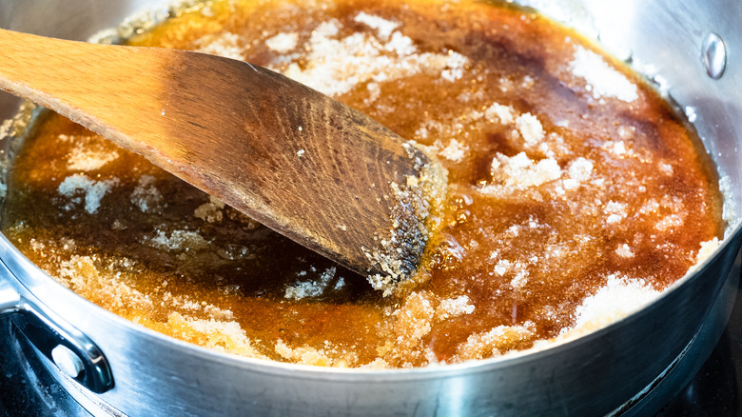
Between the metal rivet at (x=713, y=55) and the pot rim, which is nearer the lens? The pot rim is in front.
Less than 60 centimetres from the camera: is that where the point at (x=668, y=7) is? yes
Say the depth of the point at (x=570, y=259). Roughly 33.2 centimetres from the viewpoint.
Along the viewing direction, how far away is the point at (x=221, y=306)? That's 31.8 centimetres.
